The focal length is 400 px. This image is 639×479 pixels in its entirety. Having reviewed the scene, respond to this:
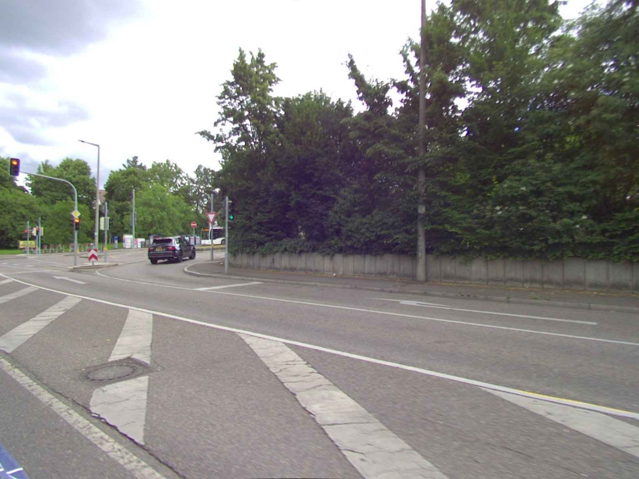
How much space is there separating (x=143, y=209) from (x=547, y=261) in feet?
204

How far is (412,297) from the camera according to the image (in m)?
10.7

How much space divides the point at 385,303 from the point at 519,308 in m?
2.79

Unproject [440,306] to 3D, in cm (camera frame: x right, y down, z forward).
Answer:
(262, 143, 885)

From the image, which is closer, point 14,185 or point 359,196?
point 359,196

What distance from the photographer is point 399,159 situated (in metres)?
13.5

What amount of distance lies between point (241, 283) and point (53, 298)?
590cm

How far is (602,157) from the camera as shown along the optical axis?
33.4 ft

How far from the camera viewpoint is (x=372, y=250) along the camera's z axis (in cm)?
1509

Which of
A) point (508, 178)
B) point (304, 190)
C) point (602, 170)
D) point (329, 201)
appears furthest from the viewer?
point (304, 190)

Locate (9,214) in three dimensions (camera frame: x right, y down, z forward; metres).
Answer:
(-47.18, -3.61, 58.22)

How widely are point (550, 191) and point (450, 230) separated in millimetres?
4588

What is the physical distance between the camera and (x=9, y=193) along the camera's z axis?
203 ft

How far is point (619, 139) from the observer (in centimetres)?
1051

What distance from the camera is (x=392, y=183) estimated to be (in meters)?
16.8

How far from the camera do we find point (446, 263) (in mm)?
13392

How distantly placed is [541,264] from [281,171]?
10.3 m

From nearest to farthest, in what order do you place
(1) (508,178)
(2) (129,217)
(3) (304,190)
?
(1) (508,178)
(3) (304,190)
(2) (129,217)

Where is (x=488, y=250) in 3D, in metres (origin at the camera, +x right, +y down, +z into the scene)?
(5.17, 0.33, 12.54)

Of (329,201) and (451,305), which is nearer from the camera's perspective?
(451,305)

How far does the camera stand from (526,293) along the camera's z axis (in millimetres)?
10169

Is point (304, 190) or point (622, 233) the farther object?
point (304, 190)

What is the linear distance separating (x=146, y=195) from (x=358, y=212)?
56793 mm
